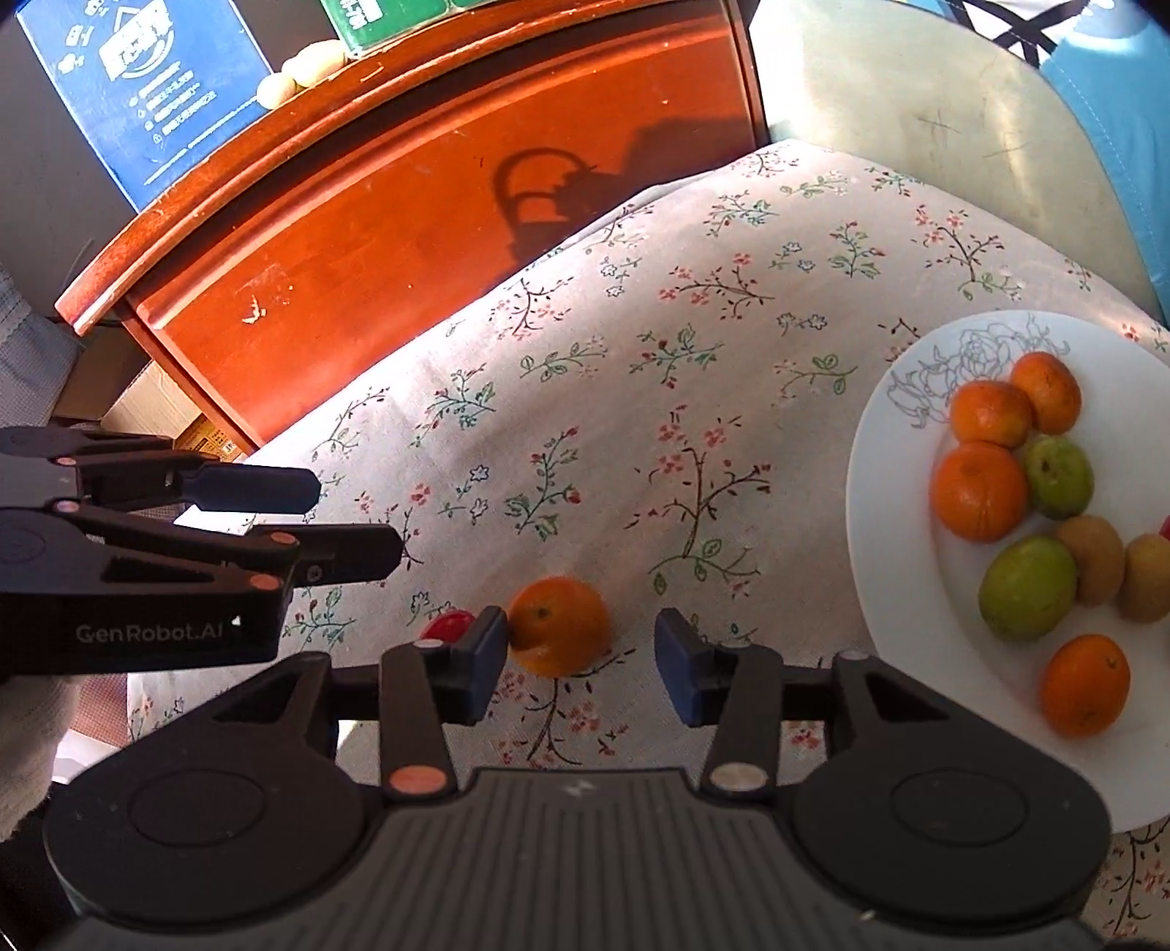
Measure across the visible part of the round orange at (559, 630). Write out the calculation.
Actual size ~ 3.1 cm
Opposite edges: (552, 577), (566, 675)
Apparent size = sqrt((566 - 552)**2 + (675 - 577)**2) = 99 px
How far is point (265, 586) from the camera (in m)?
0.103
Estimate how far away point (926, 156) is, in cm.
23.7
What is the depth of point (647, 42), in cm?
25.8
